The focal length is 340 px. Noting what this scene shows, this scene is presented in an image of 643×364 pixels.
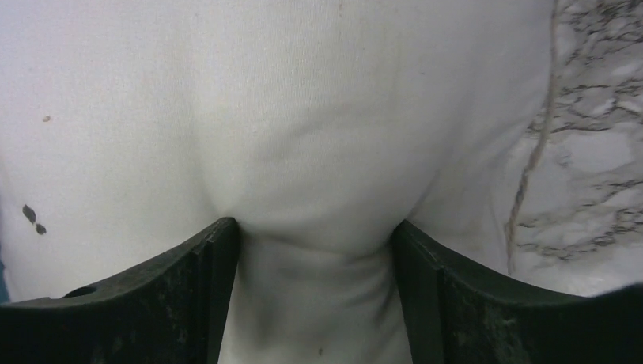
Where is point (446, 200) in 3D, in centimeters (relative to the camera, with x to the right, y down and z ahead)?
(5.3, 0.8, 14.4)

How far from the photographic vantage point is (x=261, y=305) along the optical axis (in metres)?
0.141

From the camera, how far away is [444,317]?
0.080 meters

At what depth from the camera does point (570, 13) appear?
192 mm

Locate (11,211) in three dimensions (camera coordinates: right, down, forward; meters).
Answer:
(-0.172, 0.016, 0.190)

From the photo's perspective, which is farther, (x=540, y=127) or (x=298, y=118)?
(x=540, y=127)

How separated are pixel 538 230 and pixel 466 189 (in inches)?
3.62

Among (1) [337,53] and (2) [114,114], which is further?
(2) [114,114]

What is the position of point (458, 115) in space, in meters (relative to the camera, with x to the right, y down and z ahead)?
(0.056, -0.027, 0.139)

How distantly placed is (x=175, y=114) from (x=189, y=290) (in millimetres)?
77

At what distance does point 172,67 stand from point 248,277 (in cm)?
9.0

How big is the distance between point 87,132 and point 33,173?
1.79 inches

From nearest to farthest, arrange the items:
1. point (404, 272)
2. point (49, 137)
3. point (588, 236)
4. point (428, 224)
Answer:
1. point (404, 272)
2. point (428, 224)
3. point (49, 137)
4. point (588, 236)

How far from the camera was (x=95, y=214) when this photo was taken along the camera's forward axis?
0.164 metres

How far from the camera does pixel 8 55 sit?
0.551 ft

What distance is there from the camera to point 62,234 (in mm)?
174

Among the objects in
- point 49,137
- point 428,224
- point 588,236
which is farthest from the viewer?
point 588,236

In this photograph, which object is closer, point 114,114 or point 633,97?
point 114,114

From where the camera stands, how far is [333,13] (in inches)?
4.80

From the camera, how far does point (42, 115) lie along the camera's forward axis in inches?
6.63

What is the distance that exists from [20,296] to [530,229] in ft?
0.999

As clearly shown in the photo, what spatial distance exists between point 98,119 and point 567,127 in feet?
0.808

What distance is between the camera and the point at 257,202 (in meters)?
0.135
